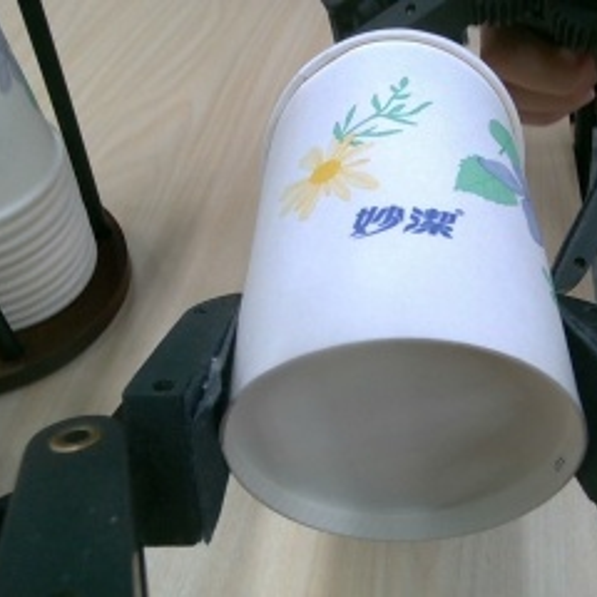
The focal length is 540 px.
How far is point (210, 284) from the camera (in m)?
0.238
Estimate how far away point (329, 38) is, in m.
0.397
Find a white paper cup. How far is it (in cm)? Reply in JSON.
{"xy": [404, 426], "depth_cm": 7.7}
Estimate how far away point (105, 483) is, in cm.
5.9
